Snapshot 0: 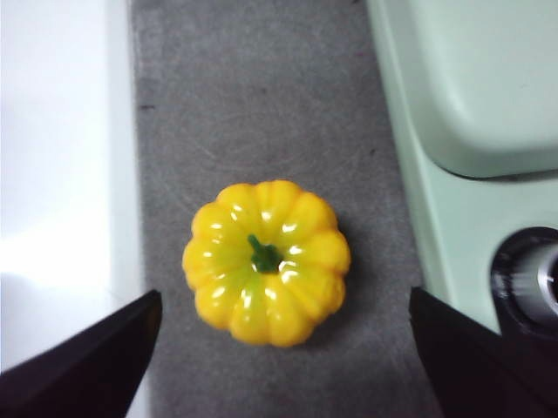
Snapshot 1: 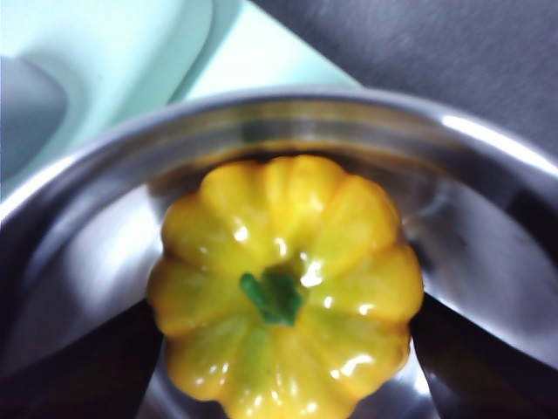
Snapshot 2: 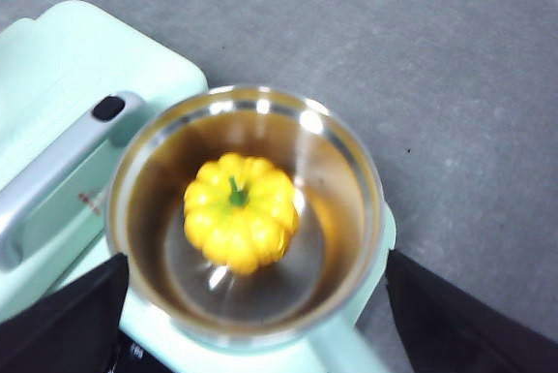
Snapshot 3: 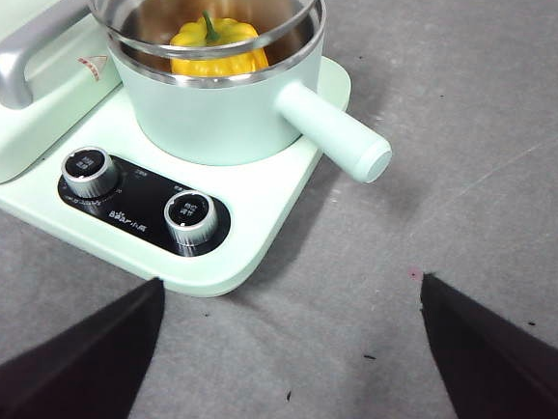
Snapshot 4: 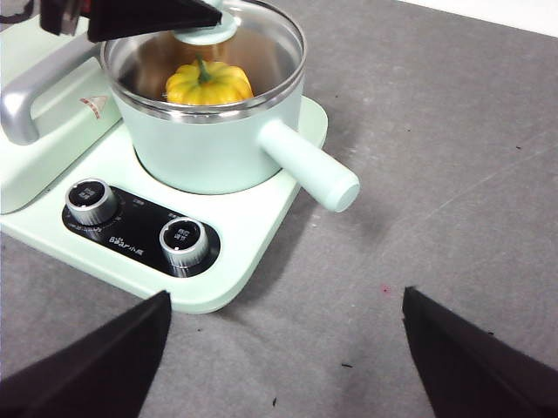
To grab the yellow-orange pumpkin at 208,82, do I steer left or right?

Left

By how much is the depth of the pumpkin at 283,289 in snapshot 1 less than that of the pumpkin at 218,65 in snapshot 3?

19.9 cm

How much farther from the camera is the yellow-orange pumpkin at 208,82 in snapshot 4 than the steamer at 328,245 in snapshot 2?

5.0 cm

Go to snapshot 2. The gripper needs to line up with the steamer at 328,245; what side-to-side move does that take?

4.8 cm right

